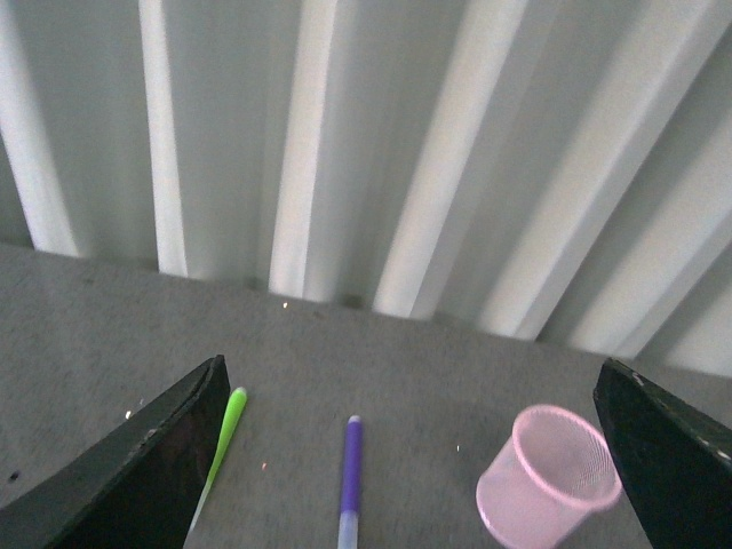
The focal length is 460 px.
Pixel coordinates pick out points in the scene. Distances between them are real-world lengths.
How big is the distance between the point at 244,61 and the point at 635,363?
65.0 cm

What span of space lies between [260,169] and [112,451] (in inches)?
20.22

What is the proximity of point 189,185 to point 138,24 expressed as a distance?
16.0cm

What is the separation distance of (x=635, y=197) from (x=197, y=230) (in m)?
0.53

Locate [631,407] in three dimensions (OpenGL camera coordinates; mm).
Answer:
(51, -24, -87)

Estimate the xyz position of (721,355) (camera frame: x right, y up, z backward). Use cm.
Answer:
(51.7, -10.7, -65.7)

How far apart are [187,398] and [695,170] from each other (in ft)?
1.97

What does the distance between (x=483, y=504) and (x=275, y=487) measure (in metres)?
0.19

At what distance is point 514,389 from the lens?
0.56m

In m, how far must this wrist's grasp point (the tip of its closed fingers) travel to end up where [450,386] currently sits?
0.46

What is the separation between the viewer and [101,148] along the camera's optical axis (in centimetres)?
52.2

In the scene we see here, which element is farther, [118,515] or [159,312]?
[159,312]

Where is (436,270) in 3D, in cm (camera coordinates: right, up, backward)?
(8.9, 1.4, -57.6)

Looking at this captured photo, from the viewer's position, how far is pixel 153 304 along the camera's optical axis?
1.764ft

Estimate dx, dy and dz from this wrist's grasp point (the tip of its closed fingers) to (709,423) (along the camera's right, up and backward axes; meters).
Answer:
(0.050, -0.003, 0.024)

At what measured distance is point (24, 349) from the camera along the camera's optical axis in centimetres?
44.8

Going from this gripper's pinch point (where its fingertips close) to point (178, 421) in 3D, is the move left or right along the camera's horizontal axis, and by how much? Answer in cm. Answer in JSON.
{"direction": "left", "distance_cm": 4.1}

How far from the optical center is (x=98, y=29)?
44.5cm

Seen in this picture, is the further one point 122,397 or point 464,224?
point 464,224

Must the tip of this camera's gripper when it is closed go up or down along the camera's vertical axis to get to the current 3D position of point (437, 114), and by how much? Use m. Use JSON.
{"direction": "up", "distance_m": 0.192}

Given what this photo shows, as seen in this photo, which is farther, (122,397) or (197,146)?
(197,146)

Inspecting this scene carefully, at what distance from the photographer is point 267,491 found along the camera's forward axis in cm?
38.6

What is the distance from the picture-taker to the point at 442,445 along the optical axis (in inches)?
18.33

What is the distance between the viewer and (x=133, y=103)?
0.49 m

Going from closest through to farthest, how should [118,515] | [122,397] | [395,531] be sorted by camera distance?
1. [118,515]
2. [395,531]
3. [122,397]

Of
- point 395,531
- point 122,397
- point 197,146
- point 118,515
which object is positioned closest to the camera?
point 118,515

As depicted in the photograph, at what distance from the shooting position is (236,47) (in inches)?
17.66
